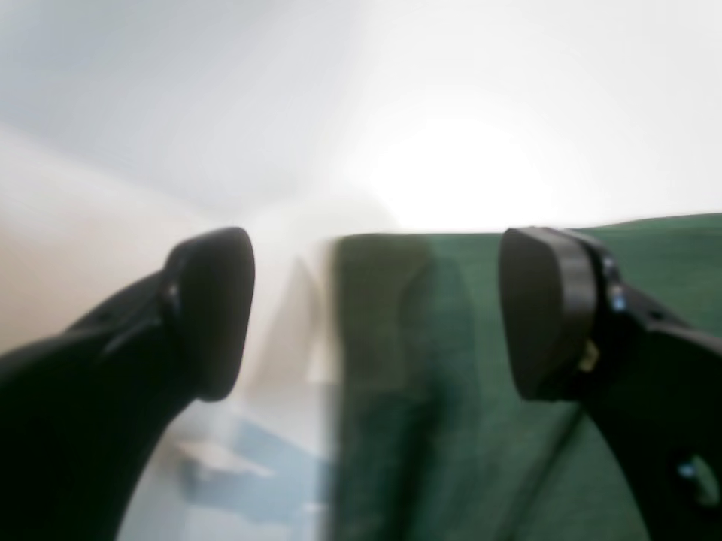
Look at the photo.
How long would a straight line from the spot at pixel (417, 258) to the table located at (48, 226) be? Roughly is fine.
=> about 13 centimeters
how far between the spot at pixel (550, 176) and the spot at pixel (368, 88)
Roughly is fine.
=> about 8 centimeters
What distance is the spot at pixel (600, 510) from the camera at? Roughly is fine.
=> about 16 centimeters
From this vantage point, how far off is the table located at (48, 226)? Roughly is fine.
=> about 15 centimeters
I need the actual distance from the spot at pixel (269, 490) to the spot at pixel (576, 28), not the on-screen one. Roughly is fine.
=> about 22 centimeters
